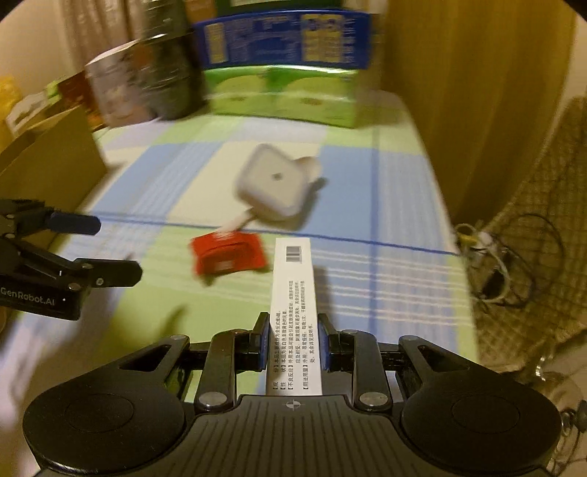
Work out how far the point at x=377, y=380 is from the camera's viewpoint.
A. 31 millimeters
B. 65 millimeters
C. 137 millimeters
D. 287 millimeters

B

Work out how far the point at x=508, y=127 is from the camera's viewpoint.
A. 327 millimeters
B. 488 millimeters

B

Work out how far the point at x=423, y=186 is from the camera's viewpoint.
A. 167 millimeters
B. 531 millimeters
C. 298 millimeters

C

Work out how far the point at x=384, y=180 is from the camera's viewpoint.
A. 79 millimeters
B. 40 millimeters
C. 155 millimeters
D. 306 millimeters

D

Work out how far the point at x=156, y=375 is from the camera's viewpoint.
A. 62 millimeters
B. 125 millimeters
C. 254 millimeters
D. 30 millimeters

A

